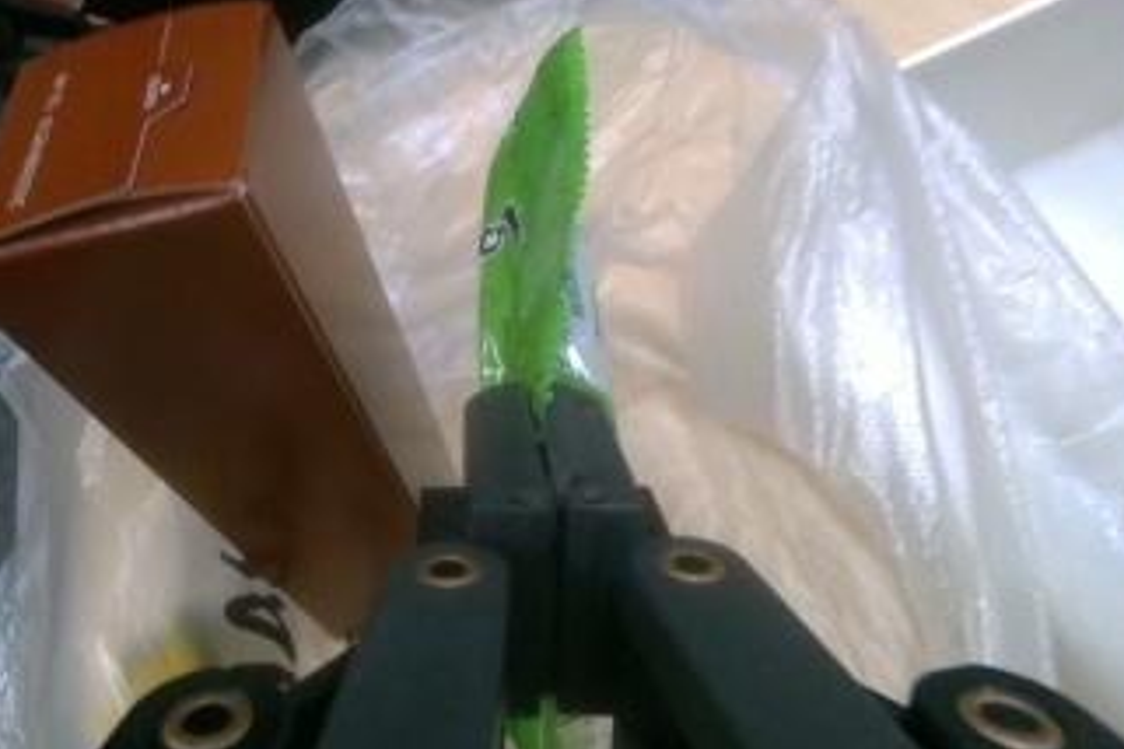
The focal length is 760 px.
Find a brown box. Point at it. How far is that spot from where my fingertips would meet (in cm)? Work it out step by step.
Where the fingertips would meet: pixel (518, 451), depth ≈ 11.2 cm
Brown box: pixel (173, 288), depth ≈ 11.7 cm
Ahead = object depth - fingertip depth = 11.7 - 11.2 = 0.5 cm
Right of the fingertips ≈ -5.3 cm
Down from the fingertips ≈ -2.5 cm
Straight-line distance = √(ahead² + right² + down²) = √(0.5² + (-5.3)² + (-2.5)²) = 5.9 cm
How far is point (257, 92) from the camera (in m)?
0.120
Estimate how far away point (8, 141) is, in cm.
12.2
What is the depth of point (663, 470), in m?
0.269
